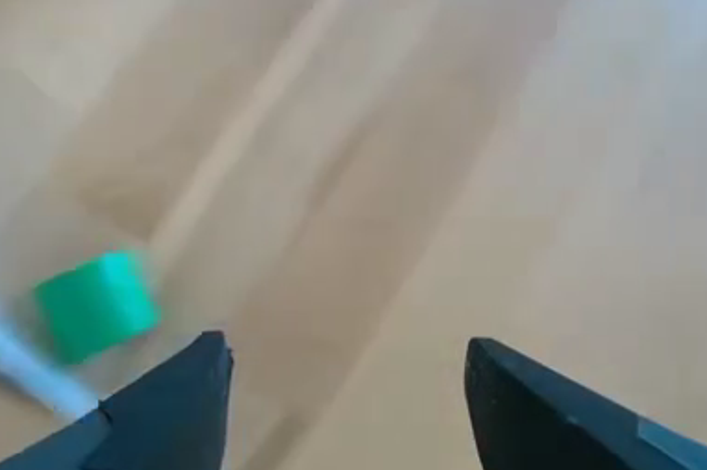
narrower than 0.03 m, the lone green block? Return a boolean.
false

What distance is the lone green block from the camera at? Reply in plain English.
Looks like 0.214 m.

